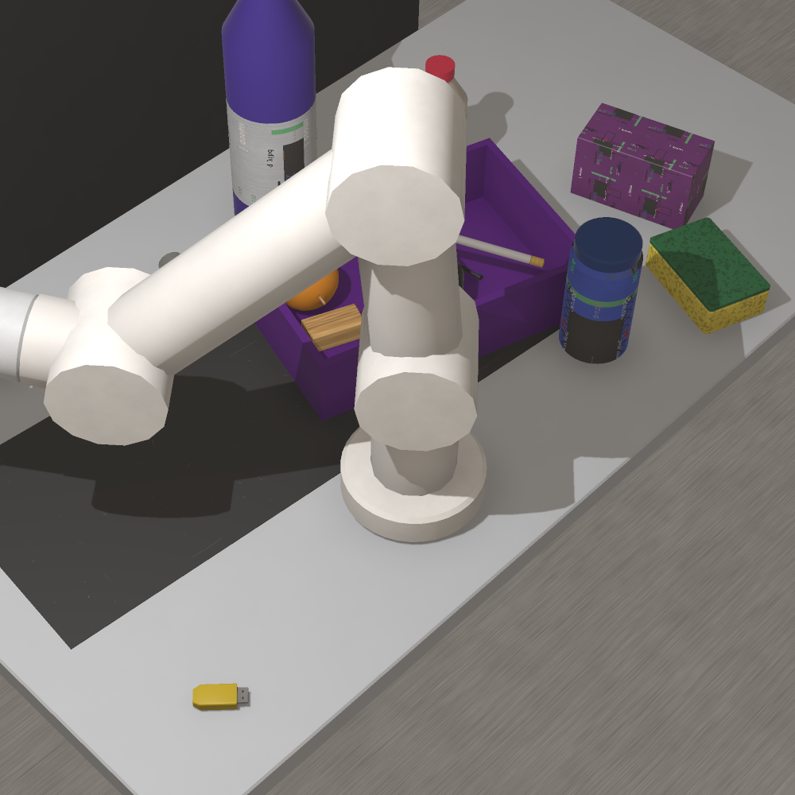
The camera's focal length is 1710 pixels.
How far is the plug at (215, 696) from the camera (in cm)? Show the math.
Real size ≈ 4.5 cm
Endpoints: (192, 697), (247, 696)
Size in the image = √((247 - 192)² + (697 - 696)²) = 55 px
Depth = focal length × real size / size in the image = 1710 × 4.5 / 55 = 139.9 cm
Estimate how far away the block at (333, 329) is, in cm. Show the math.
Real size ≈ 3.3 cm
Endpoints: (328, 312), (338, 344)
Size in the image = √((338 - 328)² + (344 - 312)²) = 34 px
Depth = focal length × real size / size in the image = 1710 × 3.3 / 34 = 166.0 cm
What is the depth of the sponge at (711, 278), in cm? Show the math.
Real size ≈ 11.8 cm
Endpoints: (670, 230), (745, 319)
Size in the image = √((745 - 670)² + (319 - 230)²) = 116 px
Depth = focal length × real size / size in the image = 1710 × 11.8 / 116 = 173.9 cm
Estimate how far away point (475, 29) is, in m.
2.001
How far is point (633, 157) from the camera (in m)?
1.743
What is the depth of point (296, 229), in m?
1.270
